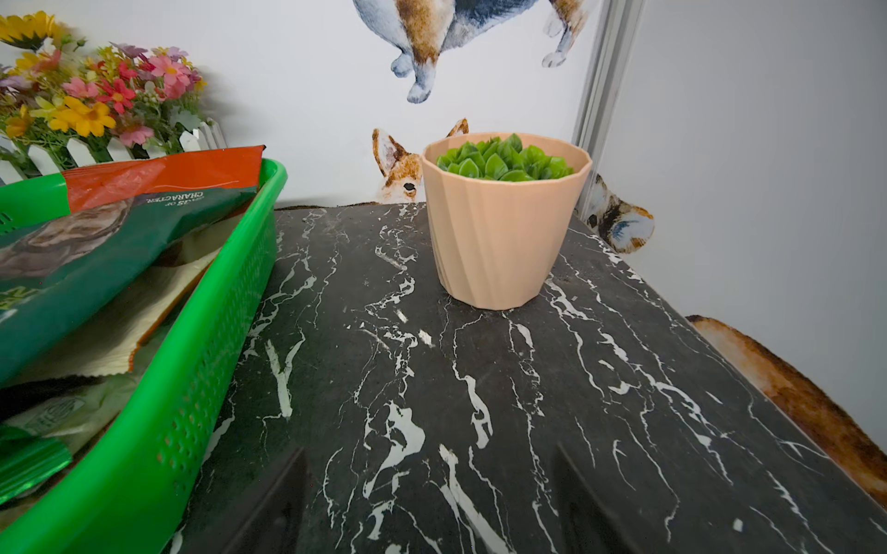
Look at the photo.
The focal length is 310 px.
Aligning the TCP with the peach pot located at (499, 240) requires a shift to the right.
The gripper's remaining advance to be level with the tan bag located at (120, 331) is 6.8 centimeters.
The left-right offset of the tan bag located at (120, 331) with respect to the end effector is 16.0 centimeters left.
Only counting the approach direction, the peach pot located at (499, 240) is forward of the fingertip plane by 16.3 centimeters.
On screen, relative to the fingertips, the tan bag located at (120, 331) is higher.
